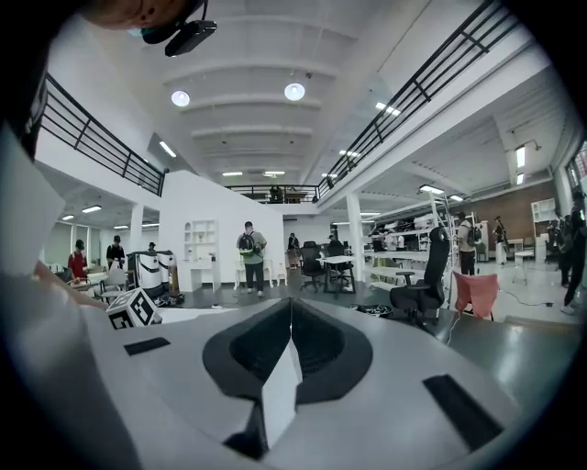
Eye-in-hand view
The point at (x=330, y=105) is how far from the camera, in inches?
The z-distance from the camera to the point at (x=330, y=105) is 144.7 inches.
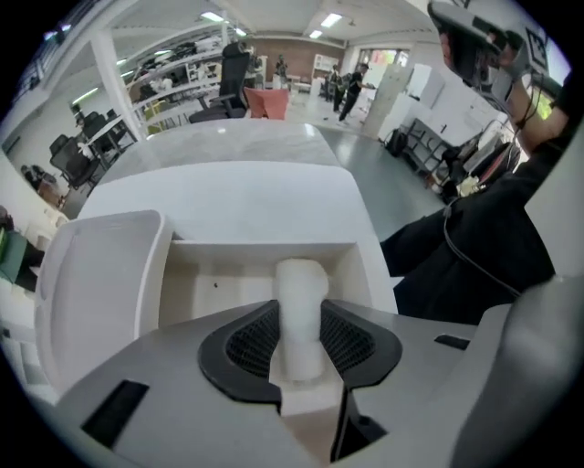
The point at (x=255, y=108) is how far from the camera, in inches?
The z-distance from the camera to the point at (x=255, y=108) is 61.3 inches.
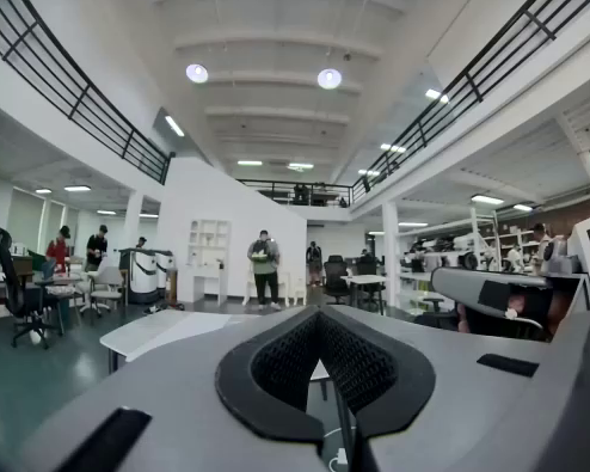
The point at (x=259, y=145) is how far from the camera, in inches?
The z-distance from the camera to the point at (x=259, y=145) is 281.7 inches.
